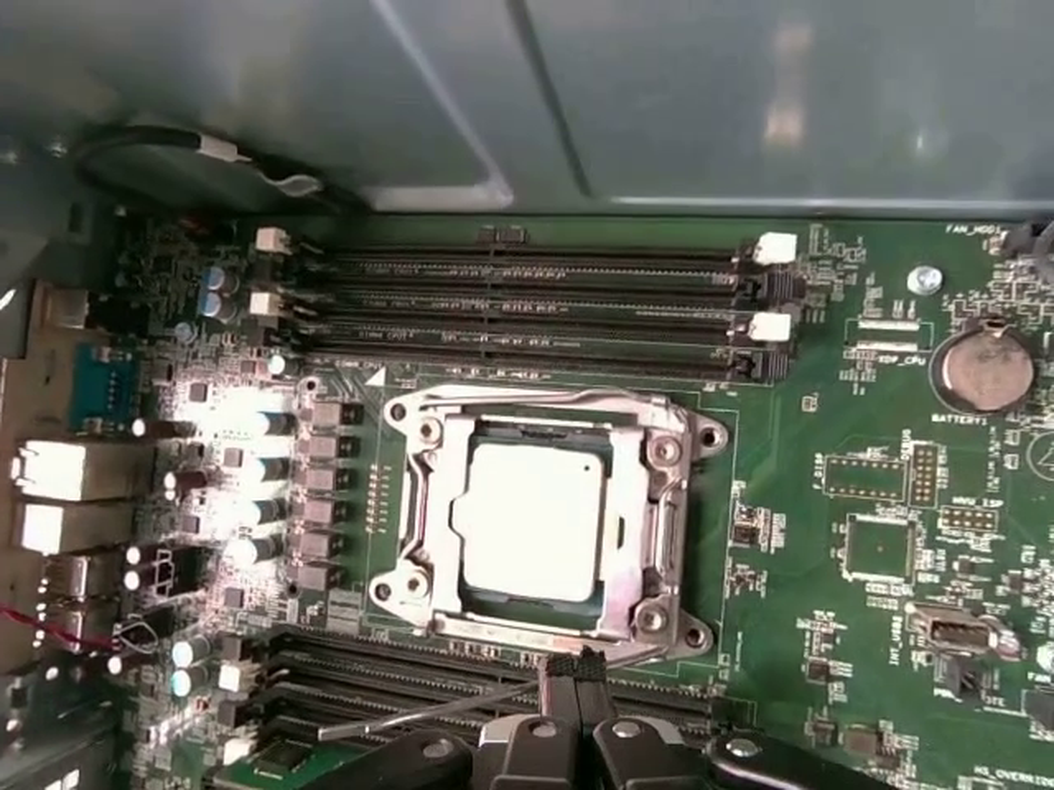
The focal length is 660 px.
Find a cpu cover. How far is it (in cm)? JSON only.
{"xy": [659, 512], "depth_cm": 17.9}
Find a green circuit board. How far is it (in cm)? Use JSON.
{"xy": [857, 413], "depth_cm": 17.4}
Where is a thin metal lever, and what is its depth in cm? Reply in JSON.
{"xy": [432, 710], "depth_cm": 18.9}
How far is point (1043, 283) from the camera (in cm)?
16.6
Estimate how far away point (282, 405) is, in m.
0.214
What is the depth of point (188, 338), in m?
0.222
